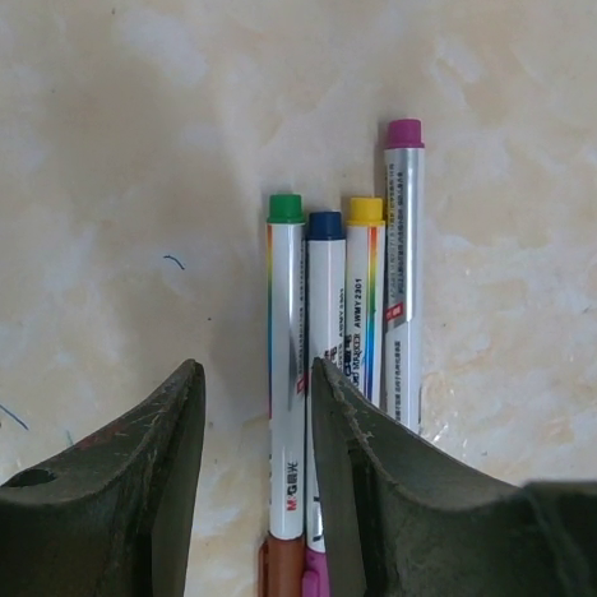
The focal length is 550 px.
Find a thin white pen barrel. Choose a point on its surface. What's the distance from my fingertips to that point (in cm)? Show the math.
Where the fingertips would meet: at (258, 370), depth ≈ 14.9 cm
Thin white pen barrel: at (286, 258), depth ≈ 14.8 cm
Ahead = object depth - fingertip depth = 14.8 - 14.9 = -0.1 cm
Right of the fingertips ≈ 0.7 cm
Down from the fingertips ≈ -3.0 cm
Straight-line distance = sqrt(ahead^2 + right^2 + down^2) = sqrt((-0.1)^2 + 0.7^2 + (-3.0)^2) = 3.1 cm
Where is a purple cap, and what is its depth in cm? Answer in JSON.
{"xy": [406, 128], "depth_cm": 14.7}
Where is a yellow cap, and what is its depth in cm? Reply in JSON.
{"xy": [365, 207], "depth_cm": 14.8}
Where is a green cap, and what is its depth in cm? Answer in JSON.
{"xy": [286, 204], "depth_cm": 14.7}
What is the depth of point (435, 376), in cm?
16.7
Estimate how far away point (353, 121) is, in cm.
15.3
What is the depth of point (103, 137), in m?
0.149
